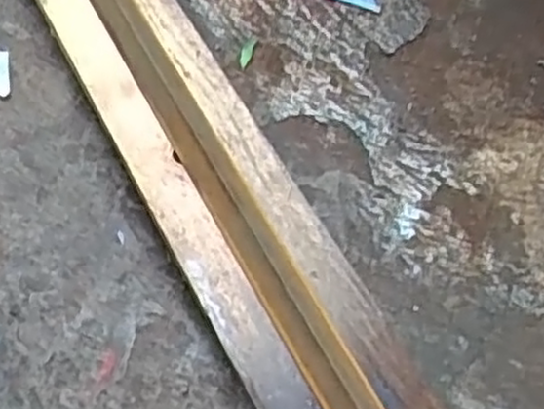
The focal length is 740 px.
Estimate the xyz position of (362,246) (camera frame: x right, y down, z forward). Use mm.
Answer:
(67, 31, 566)

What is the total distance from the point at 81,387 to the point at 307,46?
0.338 m

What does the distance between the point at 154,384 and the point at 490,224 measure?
278 mm

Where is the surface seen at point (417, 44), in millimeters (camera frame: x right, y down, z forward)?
(125, -139, 653)

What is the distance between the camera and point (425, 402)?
0.483 m

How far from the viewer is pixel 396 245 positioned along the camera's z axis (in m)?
0.570

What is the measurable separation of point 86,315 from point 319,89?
264 millimetres

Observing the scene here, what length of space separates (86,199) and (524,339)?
1.104 ft

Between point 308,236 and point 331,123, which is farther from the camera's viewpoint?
point 331,123

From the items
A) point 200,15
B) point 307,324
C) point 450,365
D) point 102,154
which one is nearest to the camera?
point 307,324

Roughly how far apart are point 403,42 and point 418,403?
12.48 inches

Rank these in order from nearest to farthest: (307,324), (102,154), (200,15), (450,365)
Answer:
(307,324) → (450,365) → (102,154) → (200,15)

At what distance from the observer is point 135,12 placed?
0.601 m

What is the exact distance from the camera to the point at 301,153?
60.2 cm

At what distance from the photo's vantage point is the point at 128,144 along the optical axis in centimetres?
54.8

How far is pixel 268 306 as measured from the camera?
1.640 feet

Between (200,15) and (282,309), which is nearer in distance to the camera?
(282,309)

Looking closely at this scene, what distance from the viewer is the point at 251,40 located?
643mm

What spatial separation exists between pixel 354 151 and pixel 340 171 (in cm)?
2.2

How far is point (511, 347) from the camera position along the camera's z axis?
53.8 cm

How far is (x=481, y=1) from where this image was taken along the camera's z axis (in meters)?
0.674

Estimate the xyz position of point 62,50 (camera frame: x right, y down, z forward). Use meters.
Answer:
(-0.173, -0.128, 0.598)
